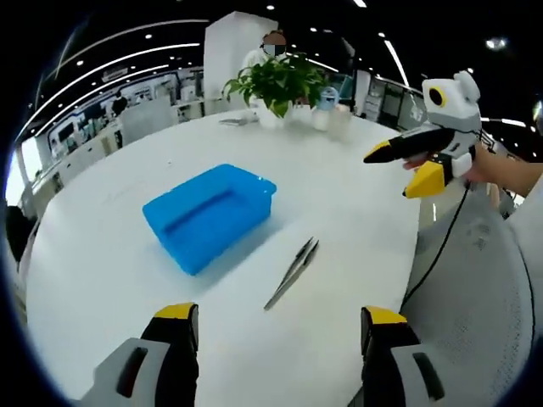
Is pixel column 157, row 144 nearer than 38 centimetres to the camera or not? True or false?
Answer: False.
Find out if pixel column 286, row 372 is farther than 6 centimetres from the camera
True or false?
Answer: True.
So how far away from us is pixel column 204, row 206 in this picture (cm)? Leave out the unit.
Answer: 28.8
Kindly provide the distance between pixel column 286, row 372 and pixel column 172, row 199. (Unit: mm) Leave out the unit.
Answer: 274
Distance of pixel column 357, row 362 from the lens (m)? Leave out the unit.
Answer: 0.133
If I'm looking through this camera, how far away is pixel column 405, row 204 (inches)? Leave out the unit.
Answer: 13.8
